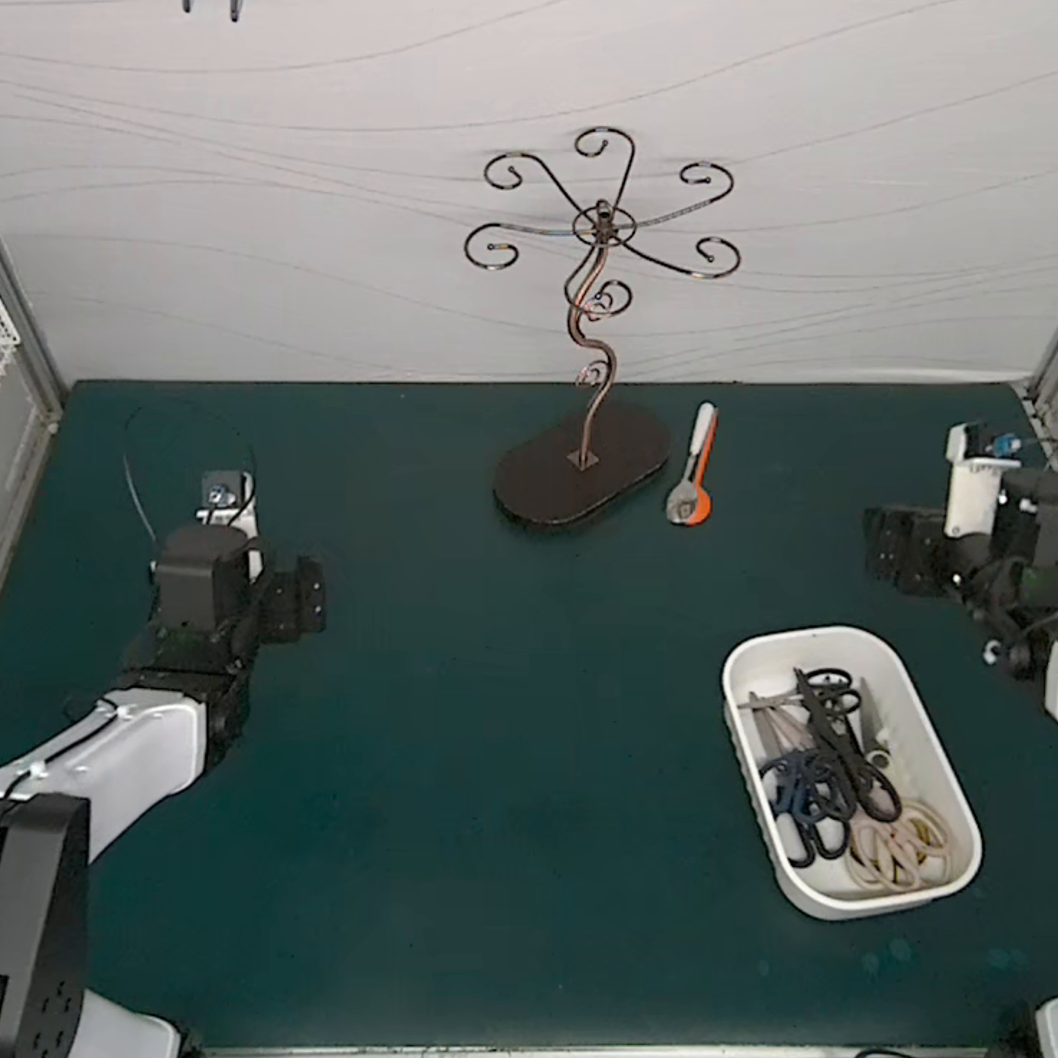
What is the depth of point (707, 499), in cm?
112.8
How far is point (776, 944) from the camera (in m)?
0.859
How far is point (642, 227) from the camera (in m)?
0.929
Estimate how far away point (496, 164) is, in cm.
96.5
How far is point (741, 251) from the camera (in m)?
0.884
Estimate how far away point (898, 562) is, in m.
0.846
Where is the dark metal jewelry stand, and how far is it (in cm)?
(601, 231), 92.3 cm
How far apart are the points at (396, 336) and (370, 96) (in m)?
0.300
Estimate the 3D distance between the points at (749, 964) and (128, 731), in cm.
53.2
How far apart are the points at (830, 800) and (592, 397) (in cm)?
45.0
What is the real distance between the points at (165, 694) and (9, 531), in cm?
61.5
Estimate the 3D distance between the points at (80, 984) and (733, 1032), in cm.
52.0
